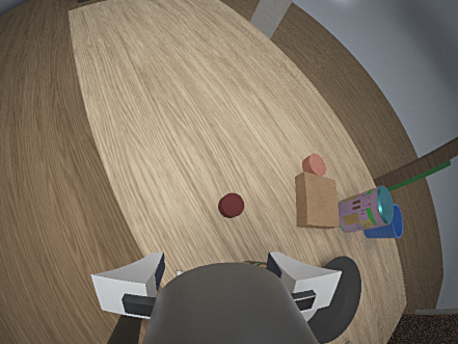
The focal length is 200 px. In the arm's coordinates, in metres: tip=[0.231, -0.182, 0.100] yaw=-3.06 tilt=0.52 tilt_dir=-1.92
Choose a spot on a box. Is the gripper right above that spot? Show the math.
Box: pixel (316, 202)
Going straight down, the gripper lands at: (187, 253)
Offset right in the image ≈ 0.213 m
Offset up in the image ≈ 0.075 m
Image right, in the arm's axes = (cos(yaw), sin(yaw)) = (cos(-3.06), sin(-3.06)) = (-0.997, -0.082)
Image up, in the arm's axes = (-sin(yaw), cos(yaw)) = (0.082, -0.997)
Move = offset right × image right + offset up × image up = 0.213 × (-0.997, -0.082) + 0.075 × (0.082, -0.997) = (-0.206, -0.092) m
New position = tip + move = (0.231, -0.182) + (-0.206, -0.092) = (0.025, -0.274) m
Distance to move = √((-0.206)² + (-0.092)²) = 0.226 m
Lined up (within 0.02 m)? 0.226 ≥ 0.02, so no
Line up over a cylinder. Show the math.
Cylinder: pixel (314, 164)
Going straight down, the gripper lands at: (187, 253)
Offset right in the image ≈ 0.231 m
Offset up in the image ≈ 0.149 m
Image right, in the arm's axes = (cos(yaw), sin(yaw)) = (cos(-3.06), sin(-3.06)) = (-0.997, -0.082)
Image up, in the arm's axes = (-sin(yaw), cos(yaw)) = (0.082, -0.997)
Move = offset right × image right + offset up × image up = 0.231 × (-0.997, -0.082) + 0.149 × (0.082, -0.997) = (-0.218, -0.167) m
New position = tip + move = (0.231, -0.182) + (-0.218, -0.167) = (0.013, -0.349) m
Distance to move = √((-0.218)² + (-0.167)²) = 0.275 m
Lined up to begin with (within 0.02 m)? 0.275 ≥ 0.02, so no
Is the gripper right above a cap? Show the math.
Cap: pixel (231, 205)
Going straight down, the gripper lands at: (187, 253)
Offset right in the image ≈ 0.057 m
Offset up in the image ≈ 0.068 m
Image right, in the arm's axes = (cos(yaw), sin(yaw)) = (cos(-3.06), sin(-3.06)) = (-0.997, -0.082)
Image up, in the arm's axes = (-sin(yaw), cos(yaw)) = (0.082, -0.997)
Move = offset right × image right + offset up × image up = 0.057 × (-0.997, -0.082) + 0.068 × (0.082, -0.997) = (-0.051, -0.072) m
New position = tip + move = (0.231, -0.182) + (-0.051, -0.072) = (0.180, -0.254) m
Distance to move = √((-0.051)² + (-0.072)²) = 0.088 m
Lined up (within 0.02 m)? 0.088 ≥ 0.02, so no
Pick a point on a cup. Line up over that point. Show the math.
Cup: pixel (388, 229)
Going straight down, the gripper lands at: (187, 253)
Offset right in the image ≈ 0.406 m
Offset up in the image ≈ 0.007 m
Image right, in the arm's axes = (cos(yaw), sin(yaw)) = (cos(-3.06), sin(-3.06)) = (-0.997, -0.082)
Image up, in the arm's axes = (-sin(yaw), cos(yaw)) = (0.082, -0.997)
Move = offset right × image right + offset up × image up = 0.406 × (-0.997, -0.082) + 0.007 × (0.082, -0.997) = (-0.404, -0.040) m
New position = tip + move = (0.231, -0.182) + (-0.404, -0.040) = (-0.173, -0.222) m
Distance to move = √((-0.404)² + (-0.040)²) = 0.406 m
Lined up to begin with (within 0.02 m)? 0.406 ≥ 0.02, so no
